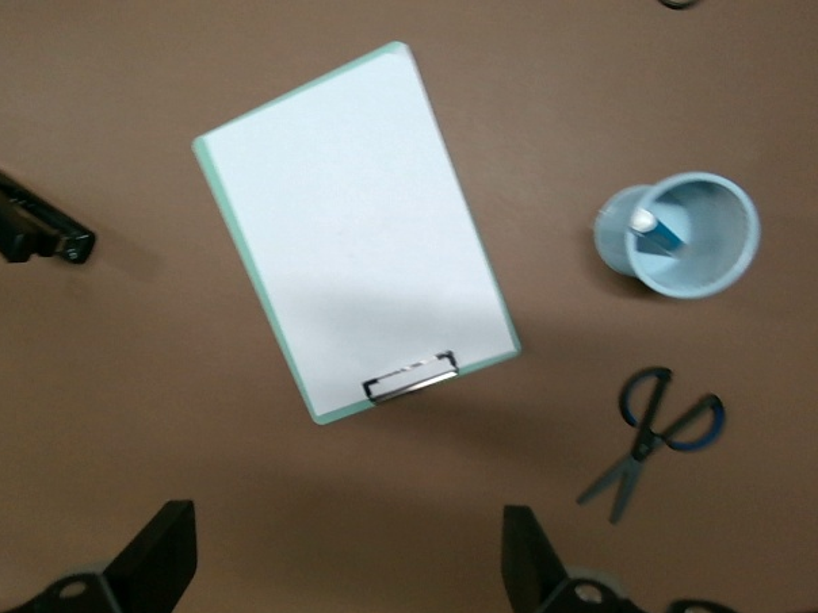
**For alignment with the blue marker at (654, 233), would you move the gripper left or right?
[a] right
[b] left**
a

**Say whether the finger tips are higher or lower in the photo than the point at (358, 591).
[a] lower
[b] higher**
b

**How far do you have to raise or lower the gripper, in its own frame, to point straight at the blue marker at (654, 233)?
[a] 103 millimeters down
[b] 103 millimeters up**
b

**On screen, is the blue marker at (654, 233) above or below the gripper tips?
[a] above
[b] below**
a

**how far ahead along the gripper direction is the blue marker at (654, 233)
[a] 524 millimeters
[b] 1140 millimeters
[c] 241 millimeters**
c

